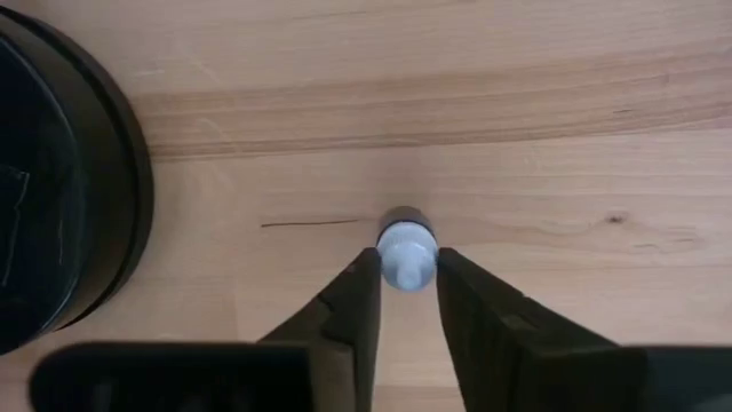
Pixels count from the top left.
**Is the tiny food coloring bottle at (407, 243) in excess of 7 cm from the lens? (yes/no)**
yes

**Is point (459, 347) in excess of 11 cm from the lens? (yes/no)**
no

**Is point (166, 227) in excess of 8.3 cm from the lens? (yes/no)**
yes

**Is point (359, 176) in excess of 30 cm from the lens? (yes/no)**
no

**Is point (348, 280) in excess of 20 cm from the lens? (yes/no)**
no

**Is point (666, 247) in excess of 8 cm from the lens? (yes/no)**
yes

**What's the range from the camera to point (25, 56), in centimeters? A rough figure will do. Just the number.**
10

